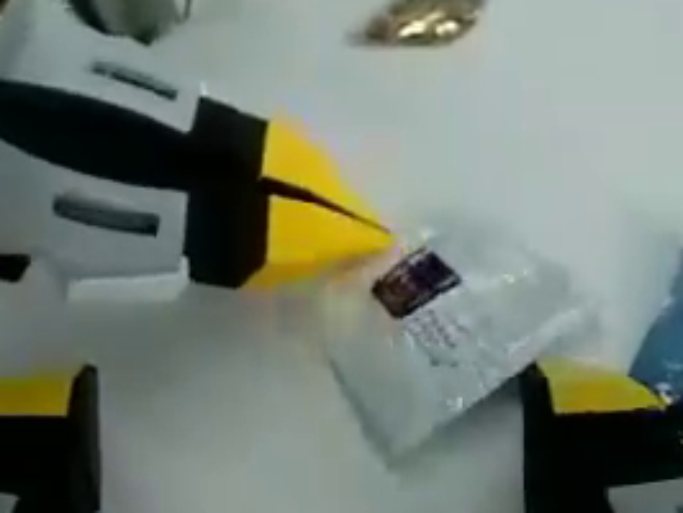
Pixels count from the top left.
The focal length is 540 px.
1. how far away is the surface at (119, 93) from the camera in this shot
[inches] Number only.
5.4
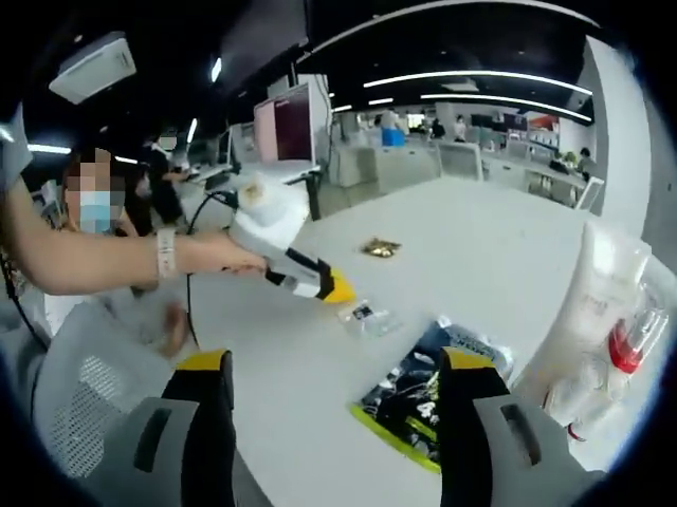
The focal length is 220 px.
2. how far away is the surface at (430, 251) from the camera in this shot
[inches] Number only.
15.5
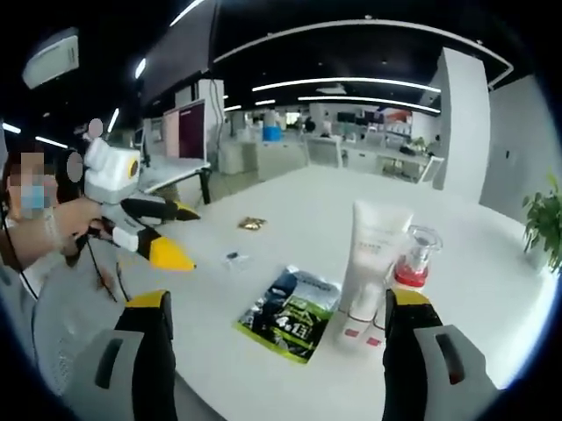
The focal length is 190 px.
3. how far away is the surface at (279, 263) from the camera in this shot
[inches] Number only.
14.1
